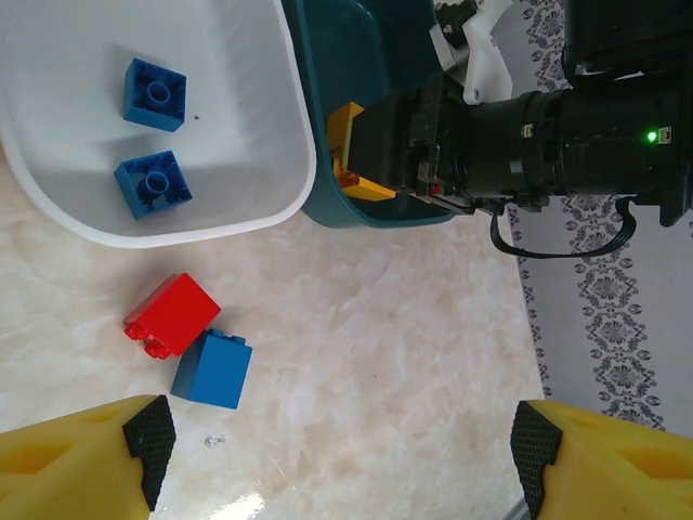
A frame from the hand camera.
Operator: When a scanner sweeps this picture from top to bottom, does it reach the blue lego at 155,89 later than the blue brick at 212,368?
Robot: no
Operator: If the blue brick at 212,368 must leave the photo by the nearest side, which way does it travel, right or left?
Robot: left
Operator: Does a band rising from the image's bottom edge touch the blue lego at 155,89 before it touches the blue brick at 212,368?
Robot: no
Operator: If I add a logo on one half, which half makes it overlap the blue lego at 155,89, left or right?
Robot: left
